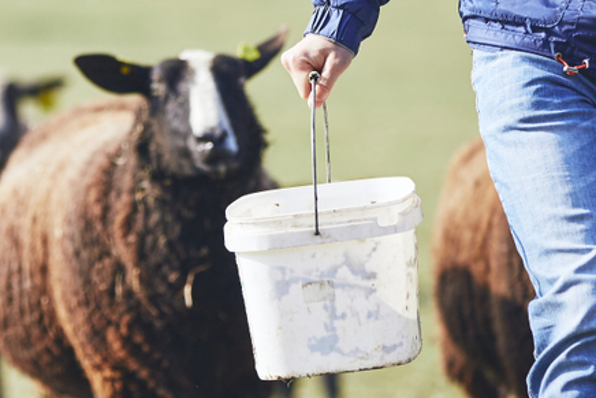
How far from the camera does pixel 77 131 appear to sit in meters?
10.9

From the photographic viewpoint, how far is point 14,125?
49.3 ft

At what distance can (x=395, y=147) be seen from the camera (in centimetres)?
2965

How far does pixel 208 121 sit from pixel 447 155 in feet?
67.2

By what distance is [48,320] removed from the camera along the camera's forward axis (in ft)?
30.9

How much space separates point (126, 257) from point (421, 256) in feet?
44.0

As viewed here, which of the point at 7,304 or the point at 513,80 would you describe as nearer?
the point at 513,80

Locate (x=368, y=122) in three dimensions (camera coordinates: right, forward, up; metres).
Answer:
(0.92, 33.14, 1.00)

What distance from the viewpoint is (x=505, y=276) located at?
8991 mm

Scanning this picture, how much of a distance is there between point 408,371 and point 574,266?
11.6m

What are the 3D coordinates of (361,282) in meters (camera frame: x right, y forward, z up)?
(0.15, 6.12, -0.20)

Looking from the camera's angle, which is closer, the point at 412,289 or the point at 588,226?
the point at 588,226

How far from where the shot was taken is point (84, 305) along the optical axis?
8.82m

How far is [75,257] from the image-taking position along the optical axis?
895 centimetres

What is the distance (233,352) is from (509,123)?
3358mm

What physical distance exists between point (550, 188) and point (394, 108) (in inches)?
1176

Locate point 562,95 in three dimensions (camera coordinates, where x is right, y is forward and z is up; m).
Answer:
(0.55, 5.32, 0.22)

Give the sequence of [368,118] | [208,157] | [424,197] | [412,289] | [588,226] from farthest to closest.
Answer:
[368,118], [424,197], [208,157], [412,289], [588,226]

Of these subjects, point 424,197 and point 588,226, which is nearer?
point 588,226

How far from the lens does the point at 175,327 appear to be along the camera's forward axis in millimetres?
8515

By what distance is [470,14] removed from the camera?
563cm

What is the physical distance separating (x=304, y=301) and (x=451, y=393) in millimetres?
9447

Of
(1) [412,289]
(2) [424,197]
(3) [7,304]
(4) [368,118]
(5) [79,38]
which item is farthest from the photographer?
(5) [79,38]
